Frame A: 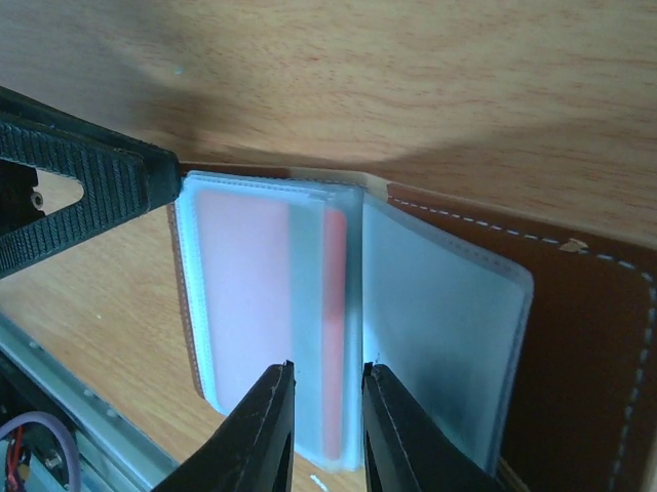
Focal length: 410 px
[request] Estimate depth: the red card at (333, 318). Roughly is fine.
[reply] Approx. 11 centimeters.
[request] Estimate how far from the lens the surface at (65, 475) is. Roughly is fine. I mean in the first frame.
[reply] Approx. 30 centimeters.
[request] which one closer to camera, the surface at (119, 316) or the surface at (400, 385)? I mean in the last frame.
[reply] The surface at (400, 385).
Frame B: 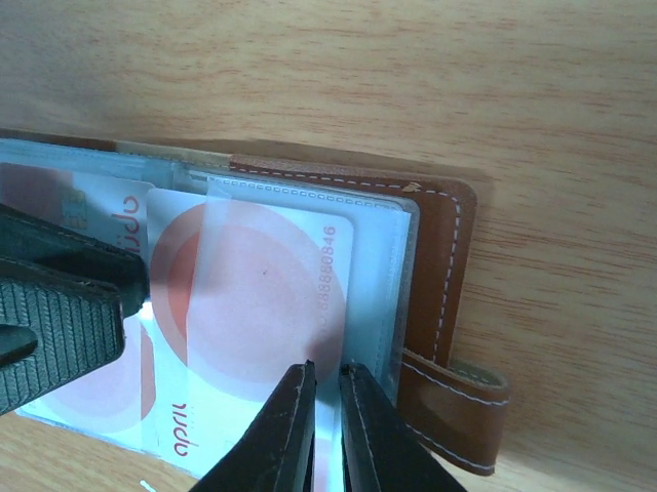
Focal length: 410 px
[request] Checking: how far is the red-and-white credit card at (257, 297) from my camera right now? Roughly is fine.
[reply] Approx. 10 centimeters.
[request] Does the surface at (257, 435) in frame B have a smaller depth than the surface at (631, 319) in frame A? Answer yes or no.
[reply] Yes.
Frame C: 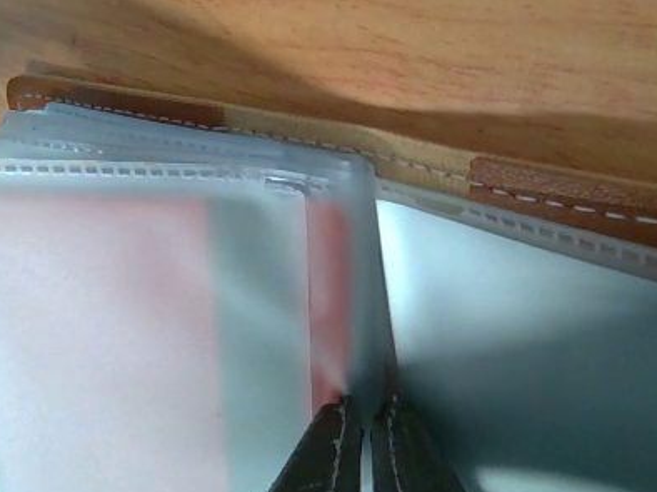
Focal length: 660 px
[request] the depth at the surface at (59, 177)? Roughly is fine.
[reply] Approx. 9 centimeters.
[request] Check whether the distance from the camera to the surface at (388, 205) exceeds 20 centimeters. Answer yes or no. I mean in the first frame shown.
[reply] No.
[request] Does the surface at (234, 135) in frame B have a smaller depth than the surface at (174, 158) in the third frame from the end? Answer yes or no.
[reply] Yes.
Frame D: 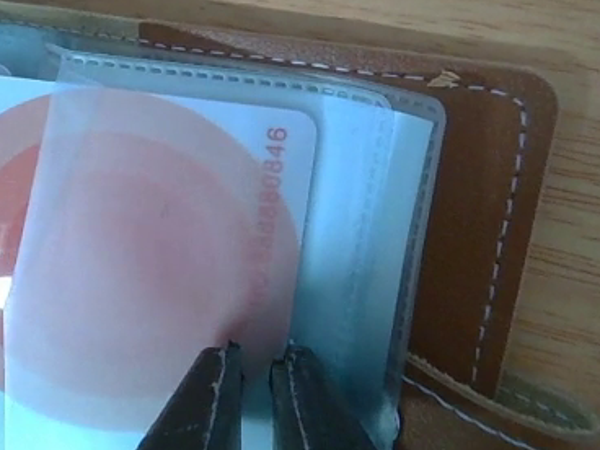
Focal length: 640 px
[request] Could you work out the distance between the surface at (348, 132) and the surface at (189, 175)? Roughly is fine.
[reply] Approx. 2 centimeters.
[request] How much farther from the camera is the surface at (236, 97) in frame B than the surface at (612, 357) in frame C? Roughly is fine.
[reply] 3 centimeters.
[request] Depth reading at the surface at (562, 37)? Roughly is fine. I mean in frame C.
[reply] Approx. 7 centimeters.
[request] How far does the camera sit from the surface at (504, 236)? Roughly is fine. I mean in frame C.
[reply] Approx. 7 centimeters.
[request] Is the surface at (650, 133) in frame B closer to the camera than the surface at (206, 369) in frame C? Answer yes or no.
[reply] Yes.
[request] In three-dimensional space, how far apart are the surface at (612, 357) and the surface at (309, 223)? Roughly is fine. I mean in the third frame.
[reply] Approx. 4 centimeters.
